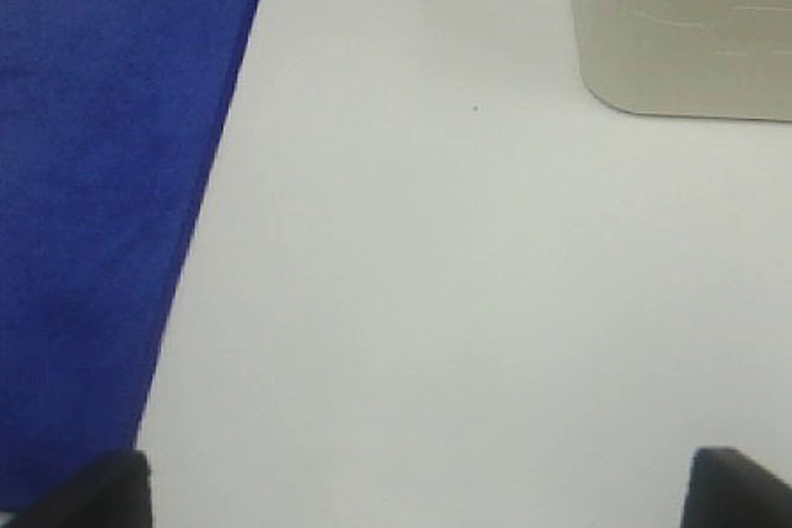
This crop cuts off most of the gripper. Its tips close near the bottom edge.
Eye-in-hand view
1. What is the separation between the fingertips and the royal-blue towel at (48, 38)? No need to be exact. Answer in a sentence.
I'd put it at 0.41 metres.
